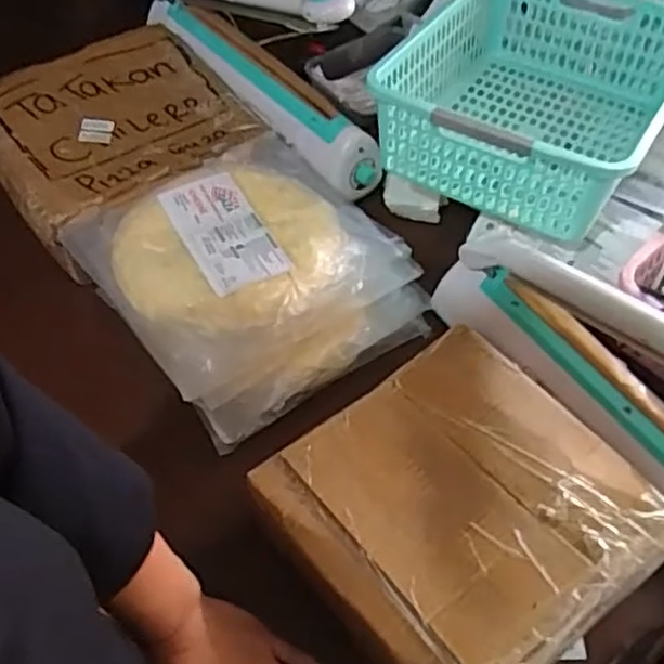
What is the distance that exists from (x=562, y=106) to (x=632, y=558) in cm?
50.4

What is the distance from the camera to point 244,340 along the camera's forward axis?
0.573 meters

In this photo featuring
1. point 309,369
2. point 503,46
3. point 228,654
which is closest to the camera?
point 228,654

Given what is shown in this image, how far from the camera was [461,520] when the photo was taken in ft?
1.668

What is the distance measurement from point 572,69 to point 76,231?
1.895 feet

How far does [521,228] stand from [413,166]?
11.8 cm

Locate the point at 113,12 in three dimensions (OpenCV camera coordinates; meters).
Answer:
(-0.347, -0.507, 1.127)

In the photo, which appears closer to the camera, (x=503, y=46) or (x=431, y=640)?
(x=431, y=640)

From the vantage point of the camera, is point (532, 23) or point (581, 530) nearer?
point (581, 530)

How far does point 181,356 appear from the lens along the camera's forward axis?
57.5 centimetres

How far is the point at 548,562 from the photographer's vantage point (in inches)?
19.27

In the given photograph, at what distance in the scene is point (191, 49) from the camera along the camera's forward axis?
2.876 feet

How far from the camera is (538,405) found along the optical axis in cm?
56.7

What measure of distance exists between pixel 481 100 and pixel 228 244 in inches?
14.08

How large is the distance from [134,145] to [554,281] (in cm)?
46.1

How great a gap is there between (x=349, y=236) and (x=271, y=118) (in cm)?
23.4

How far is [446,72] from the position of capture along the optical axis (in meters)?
0.792

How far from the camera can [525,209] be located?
644 mm

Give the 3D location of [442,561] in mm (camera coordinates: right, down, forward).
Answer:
(76, 159, 489)

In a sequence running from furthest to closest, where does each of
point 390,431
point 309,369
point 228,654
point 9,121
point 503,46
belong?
point 503,46
point 9,121
point 309,369
point 390,431
point 228,654

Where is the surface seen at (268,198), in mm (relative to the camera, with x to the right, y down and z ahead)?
(-61, -126, 671)

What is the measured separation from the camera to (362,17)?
0.997 meters

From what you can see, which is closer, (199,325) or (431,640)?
(431,640)
